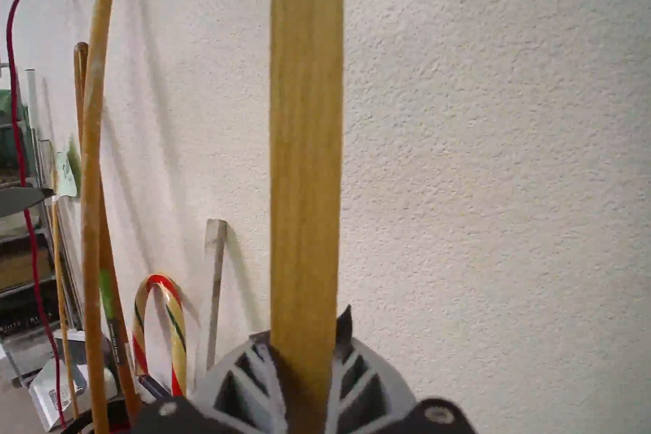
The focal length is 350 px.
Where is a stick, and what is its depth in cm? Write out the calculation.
Location: (305, 69)
Opposite edges: (271, 217), (339, 218)
Apparent size = √((339 - 271)² + (218 - 217)²) = 68 px
Actual size ≈ 2.0 cm
Depth = focal length × actual size / apparent size = 350 × 2.0 / 68 = 10.3 cm
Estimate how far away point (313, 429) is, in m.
0.114
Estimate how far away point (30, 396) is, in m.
1.107
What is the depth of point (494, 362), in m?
0.266
